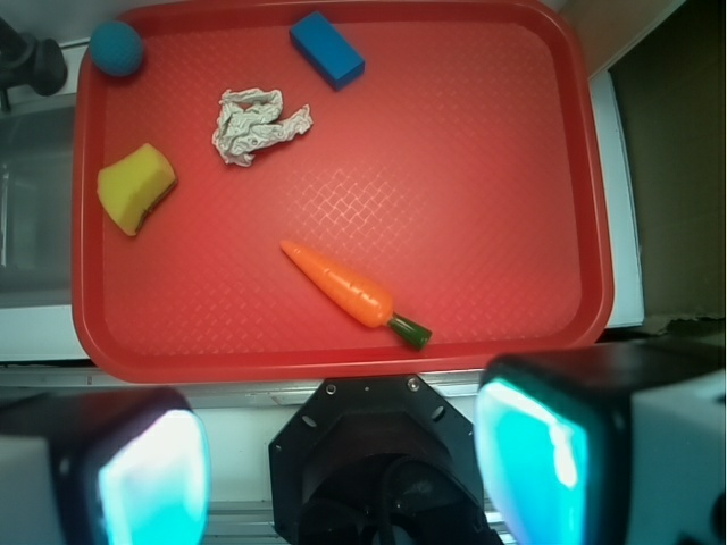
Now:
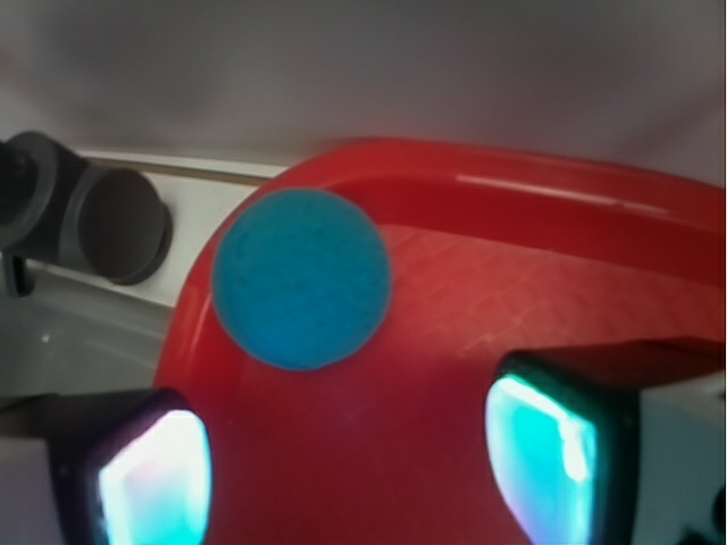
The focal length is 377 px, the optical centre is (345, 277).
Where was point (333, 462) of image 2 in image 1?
[145, 109]
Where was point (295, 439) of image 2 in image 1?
[131, 107]
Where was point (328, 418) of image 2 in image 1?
[141, 97]
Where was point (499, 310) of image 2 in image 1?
[188, 50]
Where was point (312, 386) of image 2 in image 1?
[133, 90]
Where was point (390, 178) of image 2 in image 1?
[142, 17]
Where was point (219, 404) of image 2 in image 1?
[102, 105]
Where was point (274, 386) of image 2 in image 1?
[120, 95]
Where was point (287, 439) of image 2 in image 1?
[129, 108]
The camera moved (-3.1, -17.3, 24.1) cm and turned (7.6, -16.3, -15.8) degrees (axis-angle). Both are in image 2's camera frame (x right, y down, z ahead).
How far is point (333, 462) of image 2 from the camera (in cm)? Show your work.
In image 1: (145, 109)
Lens distortion: too large to triangulate
Depth by eye ≈ 10.2 cm
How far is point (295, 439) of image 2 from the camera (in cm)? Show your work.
In image 1: (131, 107)
Lens distortion: too large to triangulate
Depth by eye ≈ 10.5 cm
